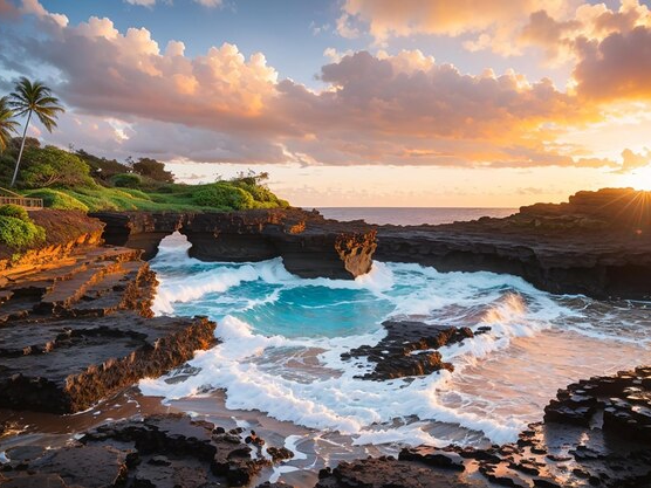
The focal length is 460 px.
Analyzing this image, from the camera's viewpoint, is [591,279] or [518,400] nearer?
[518,400]

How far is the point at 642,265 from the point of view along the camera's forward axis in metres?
27.1

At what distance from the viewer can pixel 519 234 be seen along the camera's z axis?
34.6 metres

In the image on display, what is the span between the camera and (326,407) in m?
10.7

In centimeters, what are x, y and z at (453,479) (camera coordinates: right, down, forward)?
(192, 353, 692)

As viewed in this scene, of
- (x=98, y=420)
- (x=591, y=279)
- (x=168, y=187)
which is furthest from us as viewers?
(x=168, y=187)

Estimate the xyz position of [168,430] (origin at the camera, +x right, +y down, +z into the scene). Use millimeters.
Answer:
(-2831, 3350, 8388)

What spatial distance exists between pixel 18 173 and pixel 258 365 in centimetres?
3432

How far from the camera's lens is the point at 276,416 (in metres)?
10.4

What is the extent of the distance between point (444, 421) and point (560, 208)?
3045cm

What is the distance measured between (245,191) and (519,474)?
129ft

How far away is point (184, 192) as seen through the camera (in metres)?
46.9

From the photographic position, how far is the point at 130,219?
2921 centimetres

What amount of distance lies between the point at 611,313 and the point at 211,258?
973 inches

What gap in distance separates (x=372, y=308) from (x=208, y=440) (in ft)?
52.3

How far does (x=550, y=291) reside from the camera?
28722 millimetres

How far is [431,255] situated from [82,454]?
28.9 m

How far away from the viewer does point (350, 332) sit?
18.5 m

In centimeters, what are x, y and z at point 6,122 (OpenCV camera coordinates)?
(-2325, -887, 3420)

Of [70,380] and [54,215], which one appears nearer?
[70,380]

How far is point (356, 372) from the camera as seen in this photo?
1317 centimetres

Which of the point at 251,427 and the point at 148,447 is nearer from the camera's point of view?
the point at 148,447

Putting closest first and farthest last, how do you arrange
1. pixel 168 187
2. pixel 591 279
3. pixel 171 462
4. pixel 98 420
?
pixel 171 462
pixel 98 420
pixel 591 279
pixel 168 187
